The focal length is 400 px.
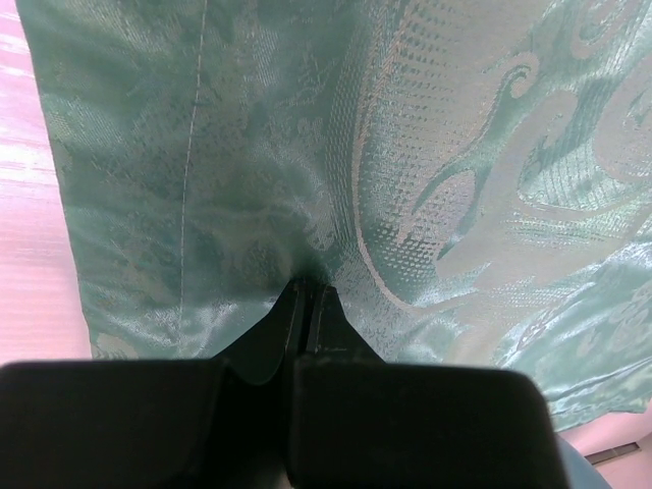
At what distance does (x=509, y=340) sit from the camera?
0.706ft

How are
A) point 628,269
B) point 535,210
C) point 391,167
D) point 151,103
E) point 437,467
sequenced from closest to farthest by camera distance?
point 437,467 → point 151,103 → point 391,167 → point 535,210 → point 628,269

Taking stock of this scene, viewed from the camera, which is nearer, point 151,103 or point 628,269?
point 151,103

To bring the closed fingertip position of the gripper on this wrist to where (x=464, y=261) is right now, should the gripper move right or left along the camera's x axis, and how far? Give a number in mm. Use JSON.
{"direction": "right", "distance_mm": 62}

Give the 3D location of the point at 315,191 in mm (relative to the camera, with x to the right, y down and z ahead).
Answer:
(-3, -17, 121)

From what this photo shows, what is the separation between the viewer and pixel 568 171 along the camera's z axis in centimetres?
14.6

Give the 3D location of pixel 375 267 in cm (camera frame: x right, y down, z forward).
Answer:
(1.8, 0.7, 14.8)

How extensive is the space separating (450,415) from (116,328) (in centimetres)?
13.0

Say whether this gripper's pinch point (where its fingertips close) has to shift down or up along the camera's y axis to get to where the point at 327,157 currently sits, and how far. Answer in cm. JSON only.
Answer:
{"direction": "up", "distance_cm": 4.3}

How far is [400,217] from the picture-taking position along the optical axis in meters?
0.136

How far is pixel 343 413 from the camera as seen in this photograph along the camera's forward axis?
0.032m

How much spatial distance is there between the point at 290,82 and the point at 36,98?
0.056 meters

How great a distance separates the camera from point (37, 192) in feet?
0.320

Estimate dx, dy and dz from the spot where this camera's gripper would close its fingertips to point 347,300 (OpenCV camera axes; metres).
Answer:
(0.014, 0.003, 0.005)

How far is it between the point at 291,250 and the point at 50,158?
7.0 centimetres

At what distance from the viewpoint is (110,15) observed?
0.264ft

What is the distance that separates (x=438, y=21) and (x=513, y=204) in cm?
7.6

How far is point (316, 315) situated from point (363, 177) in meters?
0.044

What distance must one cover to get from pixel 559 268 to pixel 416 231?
0.287 ft

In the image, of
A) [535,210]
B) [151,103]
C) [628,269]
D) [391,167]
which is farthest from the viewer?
[628,269]

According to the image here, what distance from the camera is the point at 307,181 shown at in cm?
11.8

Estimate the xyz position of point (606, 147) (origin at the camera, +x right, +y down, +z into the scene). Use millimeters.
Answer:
(102, -37, 143)

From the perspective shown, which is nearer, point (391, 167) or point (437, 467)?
point (437, 467)

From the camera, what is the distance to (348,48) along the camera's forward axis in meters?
0.098

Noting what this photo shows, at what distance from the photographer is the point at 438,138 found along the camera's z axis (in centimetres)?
12.1

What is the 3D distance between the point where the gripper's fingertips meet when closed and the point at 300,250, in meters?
0.023

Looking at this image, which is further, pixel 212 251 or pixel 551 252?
pixel 551 252
